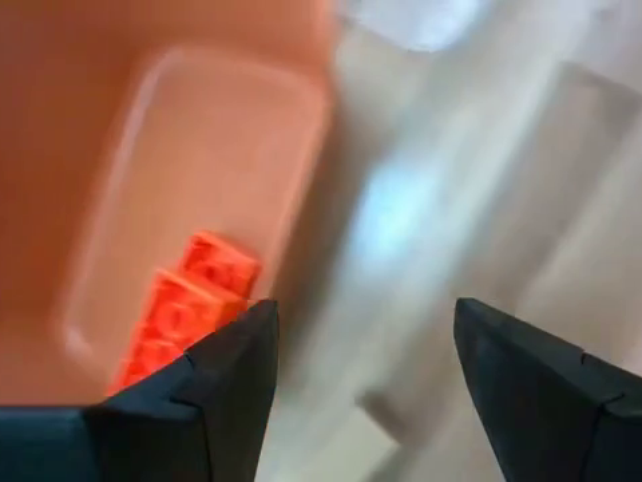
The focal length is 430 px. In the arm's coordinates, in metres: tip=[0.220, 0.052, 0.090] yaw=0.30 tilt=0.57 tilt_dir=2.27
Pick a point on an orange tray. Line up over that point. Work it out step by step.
Orange tray: pixel (127, 122)
Spot straight below the gripper: (397, 321)
Gap right in the image: about -0.138 m
Gap up in the image: about 0.105 m
Image right, in the arm's axes = (cos(yaw), sin(yaw)) = (cos(0.30), sin(0.30)) = (0.955, 0.296)
Image up, in the arm's axes = (-sin(yaw), cos(yaw)) = (-0.296, 0.955)
Move = gap right * image right + gap up * image up = -0.138 * (0.955, 0.296) + 0.105 * (-0.296, 0.955) = (-0.163, 0.059) m
Goal = tip + move = (0.220, 0.052) + (-0.163, 0.059) = (0.057, 0.111) m
Distance to move = sqrt((-0.163)^2 + 0.059^2) = 0.173 m
Lined up before the move (within 0.02 m)? 0.173 >= 0.02, so no
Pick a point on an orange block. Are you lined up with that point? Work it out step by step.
Orange block: pixel (217, 260)
Spot straight below the gripper: (397, 321)
Gap right in the image: about -0.075 m
Gap up in the image: about 0.026 m
Image right, in the arm's axes = (cos(yaw), sin(yaw)) = (cos(0.30), sin(0.30)) = (0.955, 0.296)
Image up, in the arm's axes = (-sin(yaw), cos(yaw)) = (-0.296, 0.955)
Move = gap right * image right + gap up * image up = -0.075 * (0.955, 0.296) + 0.026 * (-0.296, 0.955) = (-0.079, 0.003) m
Goal = tip + move = (0.220, 0.052) + (-0.079, 0.003) = (0.141, 0.055) m
Distance to move = sqrt((-0.079)^2 + 0.003^2) = 0.079 m
Lined up (within 0.02 m)? 0.079 >= 0.02, so no
